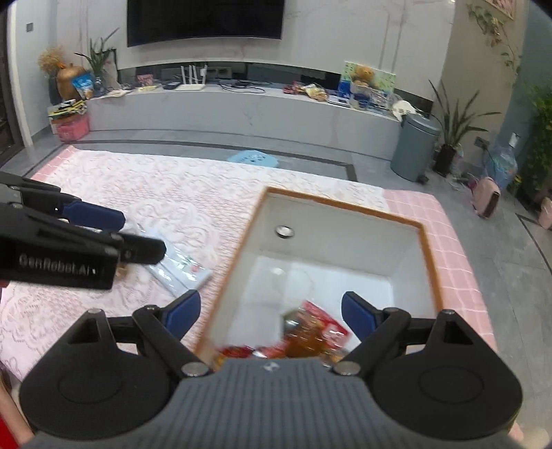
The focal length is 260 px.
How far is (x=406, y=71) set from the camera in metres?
1.38

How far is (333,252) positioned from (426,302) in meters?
0.15

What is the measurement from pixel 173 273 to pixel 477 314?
1.618ft

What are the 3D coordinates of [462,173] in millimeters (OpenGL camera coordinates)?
(1525, 483, -1644)

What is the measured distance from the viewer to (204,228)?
0.42 metres

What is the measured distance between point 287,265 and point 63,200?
299 millimetres

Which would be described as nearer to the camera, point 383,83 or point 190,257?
point 190,257

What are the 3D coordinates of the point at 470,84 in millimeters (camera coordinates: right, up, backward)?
(1476, 1116, -1257)

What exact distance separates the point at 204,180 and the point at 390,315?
496mm

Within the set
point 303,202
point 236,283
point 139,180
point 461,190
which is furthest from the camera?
point 461,190

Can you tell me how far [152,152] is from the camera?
149.1 cm

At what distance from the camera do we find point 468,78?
1.24m

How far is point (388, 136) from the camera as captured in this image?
149.5 centimetres

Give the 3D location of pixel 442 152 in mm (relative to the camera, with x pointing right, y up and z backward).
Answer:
(1220, 586, -1511)

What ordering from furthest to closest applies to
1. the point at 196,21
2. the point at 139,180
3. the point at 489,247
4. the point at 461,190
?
the point at 461,190
the point at 196,21
the point at 489,247
the point at 139,180

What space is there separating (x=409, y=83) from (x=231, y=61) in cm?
129.2

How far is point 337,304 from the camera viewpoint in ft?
1.09

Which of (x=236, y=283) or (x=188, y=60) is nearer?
(x=236, y=283)

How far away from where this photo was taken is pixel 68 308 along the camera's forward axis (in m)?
0.28

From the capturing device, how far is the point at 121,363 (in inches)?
2.00

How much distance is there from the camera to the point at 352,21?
1.21 metres

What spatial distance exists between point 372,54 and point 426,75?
16.88 inches

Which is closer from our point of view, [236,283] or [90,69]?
[236,283]
